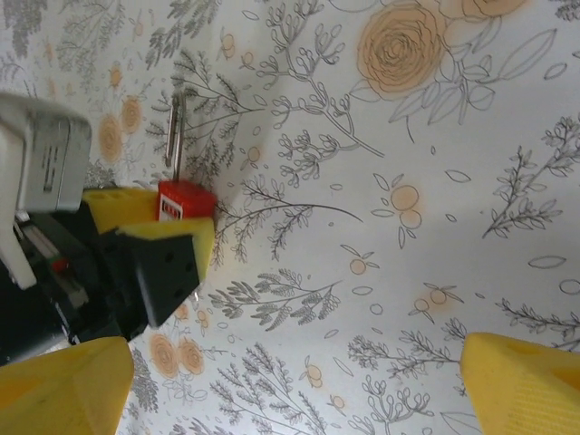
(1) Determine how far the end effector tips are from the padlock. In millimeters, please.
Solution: around 154 mm
